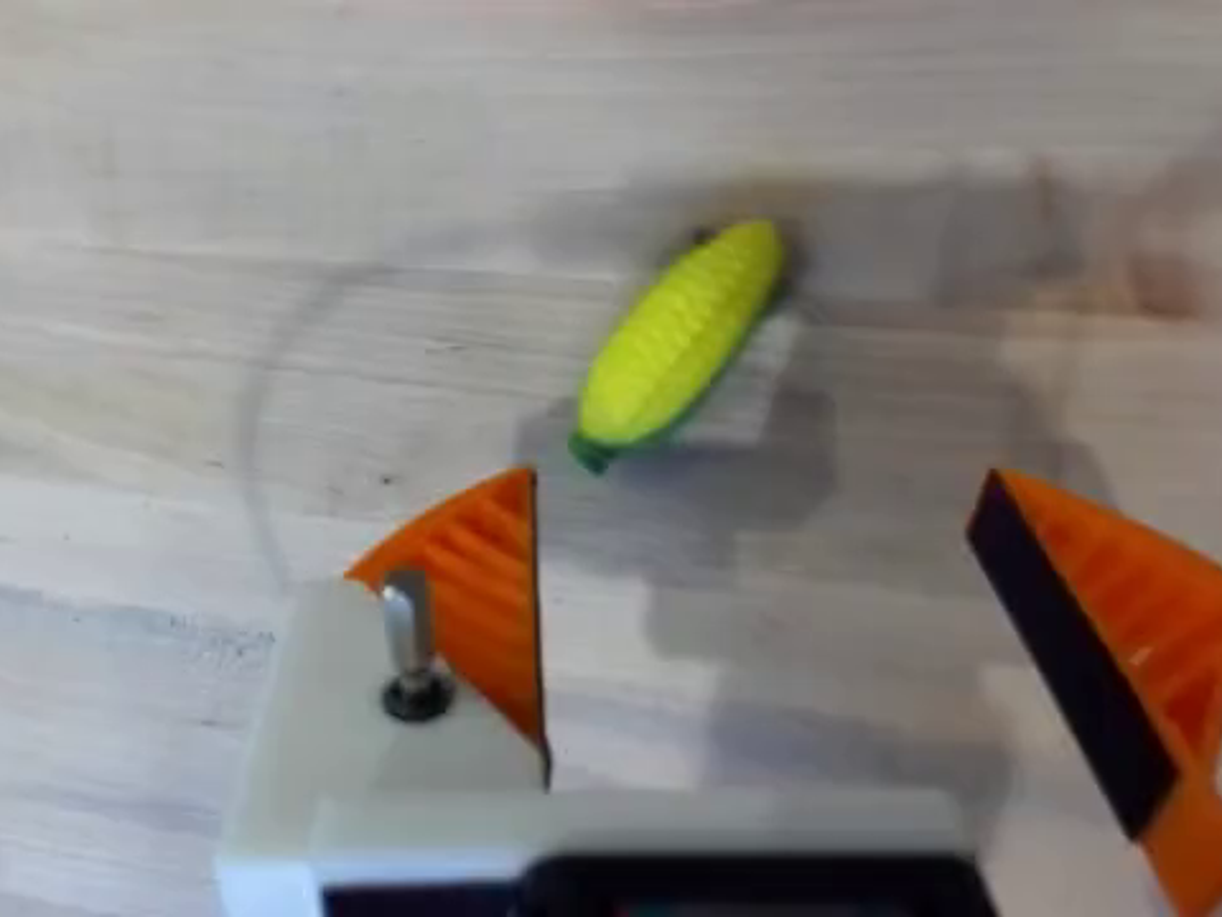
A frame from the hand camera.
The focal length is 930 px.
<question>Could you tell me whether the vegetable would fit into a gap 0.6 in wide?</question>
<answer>No</answer>
